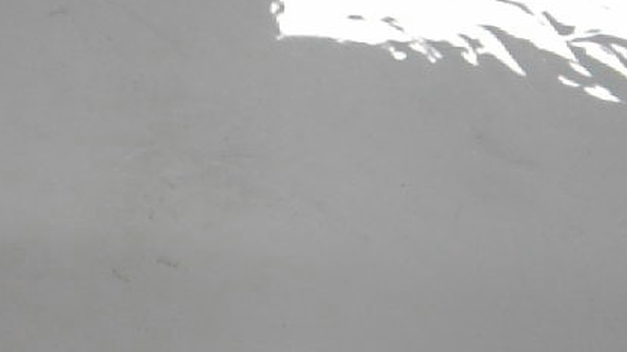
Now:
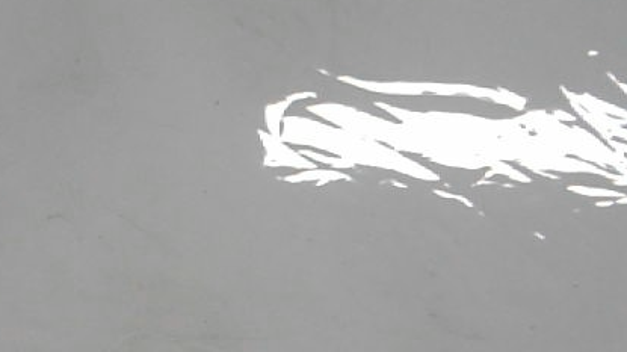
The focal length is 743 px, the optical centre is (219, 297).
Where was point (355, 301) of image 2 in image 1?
[393, 118]
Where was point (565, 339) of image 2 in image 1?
[623, 166]
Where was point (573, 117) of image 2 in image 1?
out of view
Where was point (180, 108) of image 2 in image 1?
out of view
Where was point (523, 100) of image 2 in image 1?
out of view
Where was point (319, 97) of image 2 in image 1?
out of view
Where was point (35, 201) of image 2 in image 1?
out of view
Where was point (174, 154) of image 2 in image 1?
out of view
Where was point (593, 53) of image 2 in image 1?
out of view
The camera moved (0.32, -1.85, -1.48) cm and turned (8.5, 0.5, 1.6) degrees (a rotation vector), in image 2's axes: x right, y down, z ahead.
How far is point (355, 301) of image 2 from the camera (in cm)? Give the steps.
In image 1: (393, 118)
Lens distortion: small
With the camera's turn undone = (393, 118) rotated by (-8.5, -0.5, -1.6) degrees = (379, 227)
Shift in y = 227 - 301 = -74 px
Pixels from centre = 227 - 297 = -70 px
Depth = (focal length * move down - pixels from centre * move ahead) / shift = (743 * (-1.85) - (-70) * (-1.48)) / (-74) = (-1374.55 - 103.6) / (-74) = -1478.15 / (-74) = 20.0 cm
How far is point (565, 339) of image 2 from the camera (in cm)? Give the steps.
In image 1: (623, 166)
Lens distortion: small
With the camera's turn undone = (623, 166) rotated by (-8.5, -0.5, -1.6) degrees = (606, 267)
Shift in y = 267 - 339 = -72 px
Pixels from centre = 267 - 297 = -30 px
Depth = (focal length * move down - pixels from centre * move ahead) / shift = (743 * (-1.85) - (-30) * (-1.48)) / (-72) = (-1374.55 - 44.4) / (-72) = -1418.95 / (-72) = 19.7 cm
